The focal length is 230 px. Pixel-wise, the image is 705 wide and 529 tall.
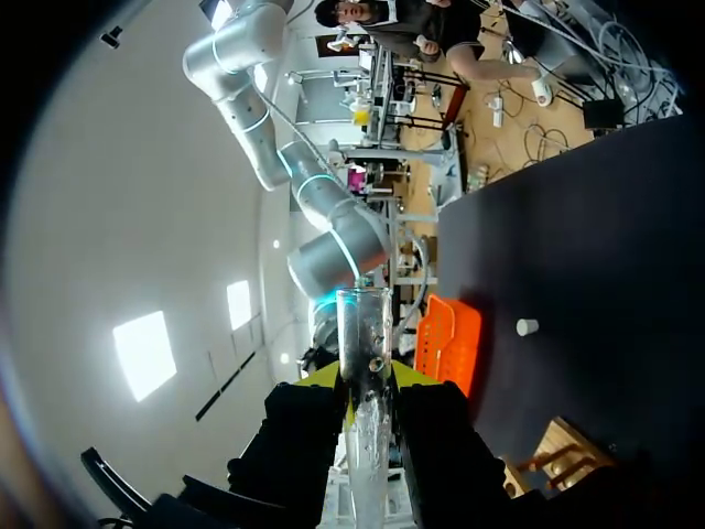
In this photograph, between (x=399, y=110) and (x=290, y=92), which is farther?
(x=290, y=92)

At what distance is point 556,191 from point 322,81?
7.055 metres

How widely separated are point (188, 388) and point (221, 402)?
0.671 m

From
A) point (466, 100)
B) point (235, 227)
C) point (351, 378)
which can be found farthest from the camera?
point (235, 227)

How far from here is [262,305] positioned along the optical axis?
144.38 inches

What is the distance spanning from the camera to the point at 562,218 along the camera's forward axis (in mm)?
195

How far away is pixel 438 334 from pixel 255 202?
12.506 feet

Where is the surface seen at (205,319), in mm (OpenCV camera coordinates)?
(-1736, 467, 2100)

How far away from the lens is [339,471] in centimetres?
197.6

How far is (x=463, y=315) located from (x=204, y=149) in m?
2.828

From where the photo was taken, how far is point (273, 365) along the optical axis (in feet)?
12.753

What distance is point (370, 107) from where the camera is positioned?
130.13 inches

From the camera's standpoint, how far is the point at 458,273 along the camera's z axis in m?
0.515

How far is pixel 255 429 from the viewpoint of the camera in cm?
276.7

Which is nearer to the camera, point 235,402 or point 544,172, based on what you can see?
point 544,172

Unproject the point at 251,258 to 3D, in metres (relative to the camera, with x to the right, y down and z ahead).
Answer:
(-1.797, -0.284, 3.424)

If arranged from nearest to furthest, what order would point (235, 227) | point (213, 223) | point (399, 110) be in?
point (213, 223), point (235, 227), point (399, 110)

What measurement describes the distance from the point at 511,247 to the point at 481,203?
0.409 feet

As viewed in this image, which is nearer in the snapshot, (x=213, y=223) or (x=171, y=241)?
(x=171, y=241)

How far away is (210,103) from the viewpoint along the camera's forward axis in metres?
1.672

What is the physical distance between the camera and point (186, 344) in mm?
1718

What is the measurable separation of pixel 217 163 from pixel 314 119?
3.878 m

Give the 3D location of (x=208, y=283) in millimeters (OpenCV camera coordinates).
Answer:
(-1753, 85, 2217)
